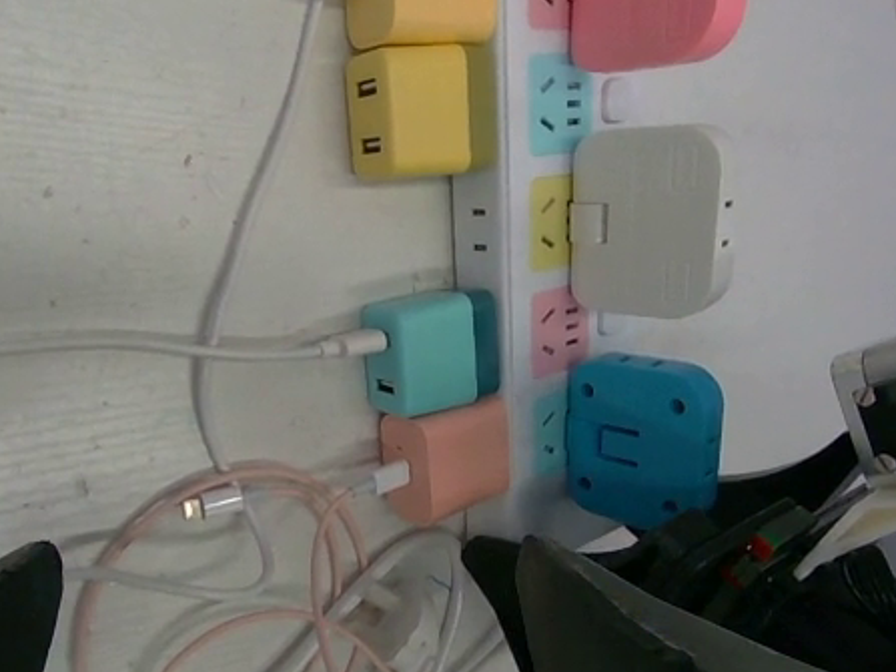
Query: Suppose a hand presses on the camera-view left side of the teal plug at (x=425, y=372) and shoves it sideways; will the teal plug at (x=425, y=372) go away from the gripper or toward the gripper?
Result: Away from the gripper
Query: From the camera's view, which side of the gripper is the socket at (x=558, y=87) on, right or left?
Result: Right
